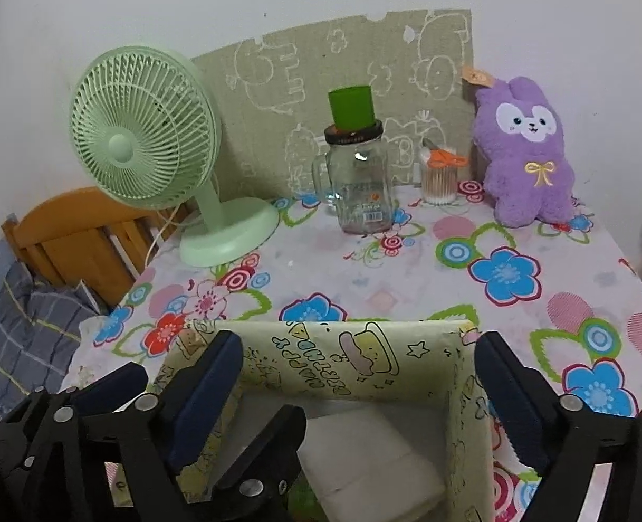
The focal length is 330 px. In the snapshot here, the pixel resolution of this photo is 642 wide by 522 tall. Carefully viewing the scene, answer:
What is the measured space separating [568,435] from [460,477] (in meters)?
0.09

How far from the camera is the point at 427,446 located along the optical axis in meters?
0.18

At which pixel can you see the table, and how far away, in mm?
(544, 322), 250 mm

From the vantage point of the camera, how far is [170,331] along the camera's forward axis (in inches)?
14.28

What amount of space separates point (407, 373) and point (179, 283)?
0.36 metres

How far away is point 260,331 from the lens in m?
0.20

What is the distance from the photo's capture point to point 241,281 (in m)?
0.41

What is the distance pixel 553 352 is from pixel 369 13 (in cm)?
47.7

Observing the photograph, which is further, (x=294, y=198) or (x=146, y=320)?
(x=294, y=198)

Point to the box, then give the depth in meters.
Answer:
[338,364], 0.205 meters

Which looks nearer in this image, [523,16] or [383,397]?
[383,397]

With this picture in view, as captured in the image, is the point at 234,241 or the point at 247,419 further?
the point at 234,241

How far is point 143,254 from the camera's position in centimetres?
69.6

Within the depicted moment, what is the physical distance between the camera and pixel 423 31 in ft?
1.19

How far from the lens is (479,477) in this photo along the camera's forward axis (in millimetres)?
104

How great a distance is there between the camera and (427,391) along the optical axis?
0.21 meters

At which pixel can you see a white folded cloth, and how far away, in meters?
[370,466], 0.164 meters

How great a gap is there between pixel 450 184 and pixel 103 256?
33.38 inches

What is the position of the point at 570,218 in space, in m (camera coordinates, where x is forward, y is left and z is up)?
(0.336, -0.330, 0.054)

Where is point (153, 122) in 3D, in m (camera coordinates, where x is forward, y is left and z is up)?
(0.286, 0.180, 0.141)
